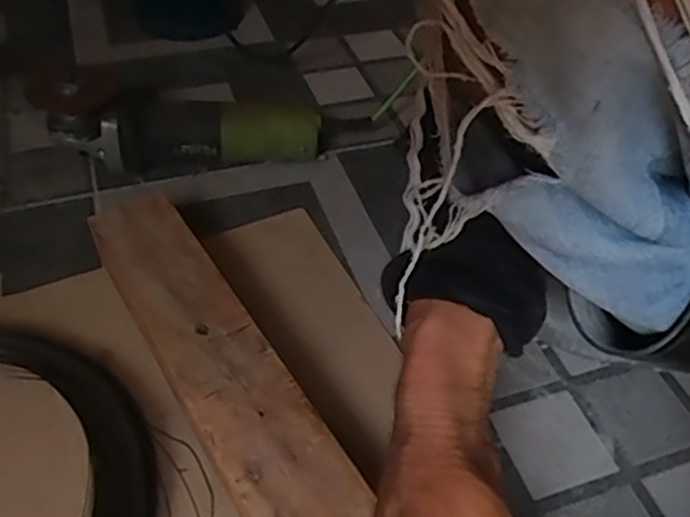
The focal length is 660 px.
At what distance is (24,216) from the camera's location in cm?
66.0

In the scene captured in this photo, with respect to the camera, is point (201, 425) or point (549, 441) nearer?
point (201, 425)

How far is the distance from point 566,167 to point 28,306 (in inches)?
19.90

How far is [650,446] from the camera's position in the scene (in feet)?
1.64

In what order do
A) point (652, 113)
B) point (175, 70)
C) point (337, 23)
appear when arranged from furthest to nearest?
1. point (337, 23)
2. point (175, 70)
3. point (652, 113)

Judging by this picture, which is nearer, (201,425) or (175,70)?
(201,425)

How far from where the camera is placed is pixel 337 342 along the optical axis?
548 millimetres

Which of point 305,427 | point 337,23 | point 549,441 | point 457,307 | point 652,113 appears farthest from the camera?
point 337,23

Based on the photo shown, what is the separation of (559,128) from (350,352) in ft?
1.24

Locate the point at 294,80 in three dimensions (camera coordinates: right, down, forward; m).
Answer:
(-0.064, -0.226, 0.839)

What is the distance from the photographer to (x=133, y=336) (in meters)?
0.55

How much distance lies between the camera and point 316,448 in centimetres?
42.9

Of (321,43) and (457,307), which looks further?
(321,43)

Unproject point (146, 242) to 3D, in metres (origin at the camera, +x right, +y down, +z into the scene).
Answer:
(-0.164, -0.013, 0.546)

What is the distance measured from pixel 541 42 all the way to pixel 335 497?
313 millimetres

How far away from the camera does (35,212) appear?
26.17 inches

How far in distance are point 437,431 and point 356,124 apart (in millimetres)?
486

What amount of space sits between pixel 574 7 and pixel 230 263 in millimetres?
477

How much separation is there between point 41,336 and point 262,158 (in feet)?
0.91

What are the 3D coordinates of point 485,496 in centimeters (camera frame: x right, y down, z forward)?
(5.7, 9.7, 26.9)

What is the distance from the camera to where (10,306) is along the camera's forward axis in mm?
567

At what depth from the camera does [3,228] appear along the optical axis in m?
0.65

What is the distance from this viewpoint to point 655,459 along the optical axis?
0.49 metres
